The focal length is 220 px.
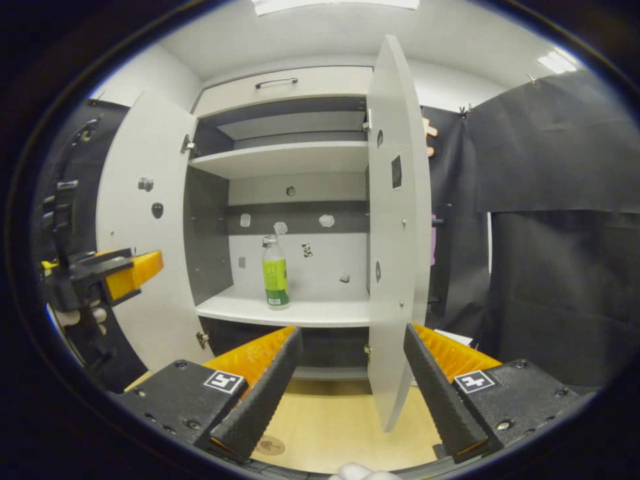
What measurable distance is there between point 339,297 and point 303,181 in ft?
1.455

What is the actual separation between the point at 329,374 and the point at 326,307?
9.69 inches

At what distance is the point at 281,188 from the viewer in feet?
2.311

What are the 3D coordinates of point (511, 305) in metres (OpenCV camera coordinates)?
(0.886, 0.350, 0.654)

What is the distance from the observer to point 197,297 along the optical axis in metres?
0.505

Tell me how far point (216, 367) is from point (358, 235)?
64.4 centimetres

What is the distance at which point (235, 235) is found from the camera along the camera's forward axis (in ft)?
2.391

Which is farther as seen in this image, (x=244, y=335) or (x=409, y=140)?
(x=244, y=335)

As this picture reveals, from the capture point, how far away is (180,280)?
441 millimetres

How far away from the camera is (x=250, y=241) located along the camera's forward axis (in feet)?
2.385

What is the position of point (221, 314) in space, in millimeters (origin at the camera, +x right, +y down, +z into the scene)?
(-262, 212, 480)

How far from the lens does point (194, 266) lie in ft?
1.673

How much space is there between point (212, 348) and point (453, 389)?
2.223 ft

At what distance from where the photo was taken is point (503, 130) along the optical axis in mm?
586

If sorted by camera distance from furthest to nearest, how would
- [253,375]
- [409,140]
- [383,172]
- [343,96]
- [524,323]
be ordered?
1. [524,323]
2. [343,96]
3. [383,172]
4. [409,140]
5. [253,375]

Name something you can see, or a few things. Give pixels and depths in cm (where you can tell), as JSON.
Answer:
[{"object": "bottle", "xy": [275, 273], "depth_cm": 54.8}, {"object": "small round coaster", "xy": [271, 445]}, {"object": "wooden table", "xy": [329, 427]}]

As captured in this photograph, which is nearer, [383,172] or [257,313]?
[383,172]

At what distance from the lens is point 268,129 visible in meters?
0.626
